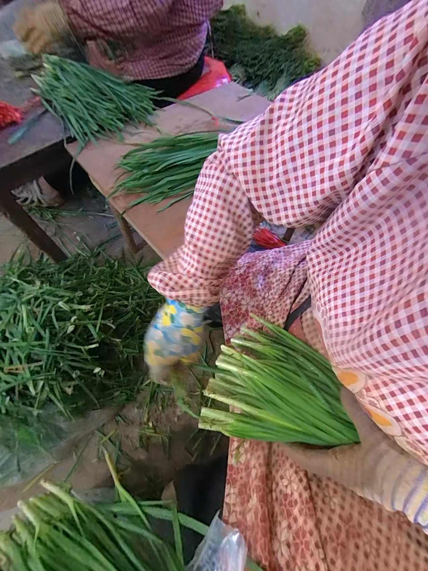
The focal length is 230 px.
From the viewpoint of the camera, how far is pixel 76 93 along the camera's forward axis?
588mm

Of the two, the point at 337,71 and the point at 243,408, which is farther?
the point at 243,408

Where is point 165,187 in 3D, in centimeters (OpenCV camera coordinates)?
(-10.4, -21.1, 48.6)

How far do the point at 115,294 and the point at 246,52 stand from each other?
4.604ft

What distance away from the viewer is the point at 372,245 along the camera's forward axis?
0.199 meters

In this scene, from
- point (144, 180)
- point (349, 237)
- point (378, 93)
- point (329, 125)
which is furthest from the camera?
point (144, 180)

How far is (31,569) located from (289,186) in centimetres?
46.3

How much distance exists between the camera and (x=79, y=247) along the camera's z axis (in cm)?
87.0

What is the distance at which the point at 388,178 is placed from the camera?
15.6cm

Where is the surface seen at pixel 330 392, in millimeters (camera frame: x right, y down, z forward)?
(137, 126, 267)

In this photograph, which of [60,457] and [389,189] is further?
[60,457]

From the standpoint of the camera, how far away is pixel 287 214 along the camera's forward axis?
24.4cm

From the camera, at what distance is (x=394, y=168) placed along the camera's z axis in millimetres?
149

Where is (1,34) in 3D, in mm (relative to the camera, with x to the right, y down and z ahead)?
(-774, -914, 823)

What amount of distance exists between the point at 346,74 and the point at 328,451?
34.5 cm

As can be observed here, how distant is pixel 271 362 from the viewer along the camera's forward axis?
287 millimetres

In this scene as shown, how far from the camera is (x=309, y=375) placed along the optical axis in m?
0.278

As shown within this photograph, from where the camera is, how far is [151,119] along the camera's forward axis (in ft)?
1.993

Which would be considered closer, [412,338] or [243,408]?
[412,338]

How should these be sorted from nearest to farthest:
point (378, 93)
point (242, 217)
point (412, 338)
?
1. point (412, 338)
2. point (378, 93)
3. point (242, 217)

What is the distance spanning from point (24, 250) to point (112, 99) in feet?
2.026

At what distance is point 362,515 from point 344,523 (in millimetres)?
22

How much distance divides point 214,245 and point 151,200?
273 mm
